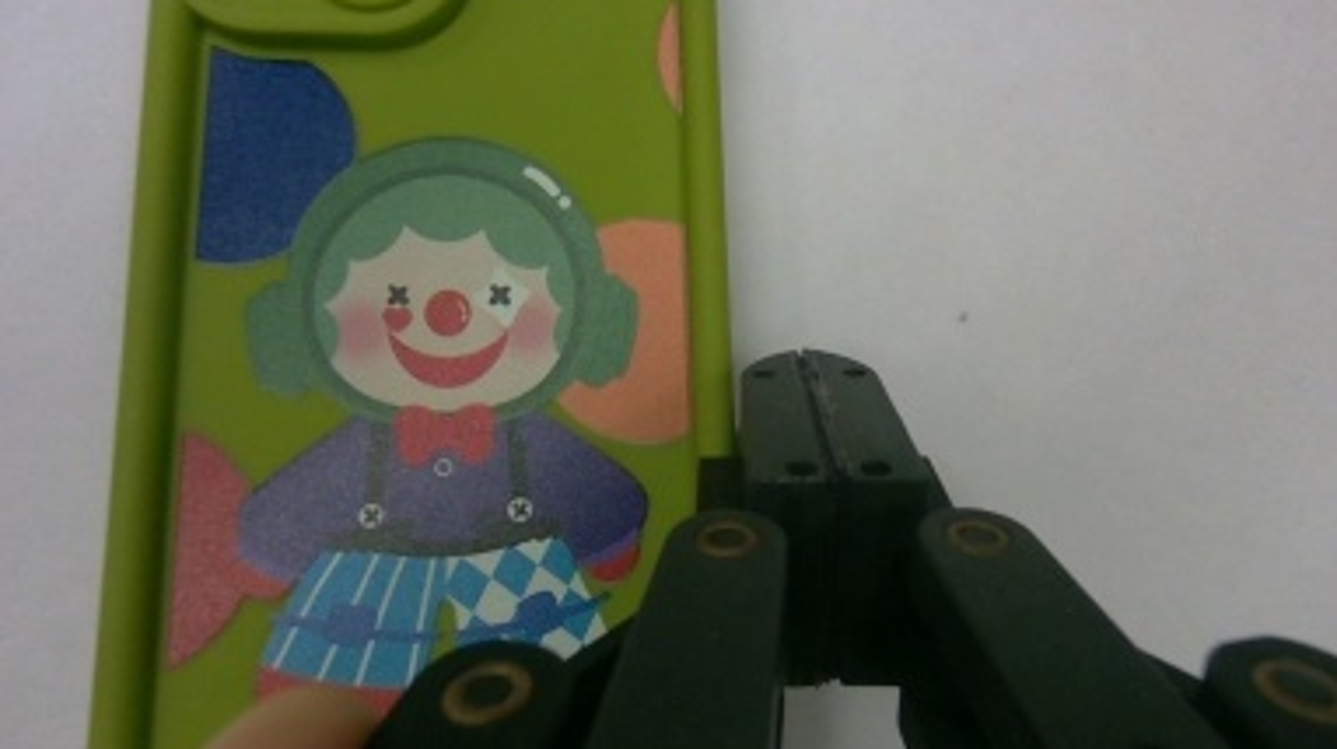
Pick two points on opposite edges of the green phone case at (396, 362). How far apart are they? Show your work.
Real span ~ 7.8 cm
Opposite edges: (124, 362), (726, 362)
Span in pixels = 726 - 124 = 602 px
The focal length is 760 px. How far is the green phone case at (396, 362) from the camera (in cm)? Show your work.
Depth = focal length * real span / span in pixels = 760 * 7.8 / 602 = 9.8 cm
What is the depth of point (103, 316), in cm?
10.5
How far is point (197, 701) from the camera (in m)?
0.097
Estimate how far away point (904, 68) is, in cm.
12.7
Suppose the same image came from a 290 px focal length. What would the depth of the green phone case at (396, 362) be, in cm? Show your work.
Depth = focal length * real span / span in pixels = 290 * 7.8 / 602 = 3.8 cm
